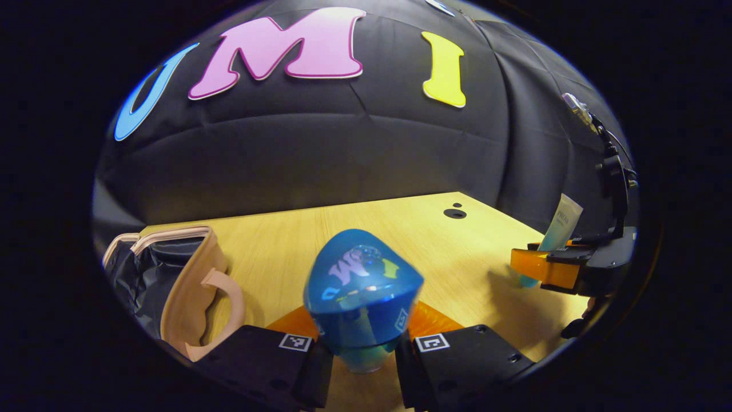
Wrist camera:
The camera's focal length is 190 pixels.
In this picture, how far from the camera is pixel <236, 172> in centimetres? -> 30.6cm
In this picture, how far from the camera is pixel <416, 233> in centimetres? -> 31.8cm
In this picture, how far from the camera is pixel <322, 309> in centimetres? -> 6.3cm
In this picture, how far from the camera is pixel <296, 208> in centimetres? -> 38.7cm
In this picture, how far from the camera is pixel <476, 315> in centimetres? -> 14.7cm
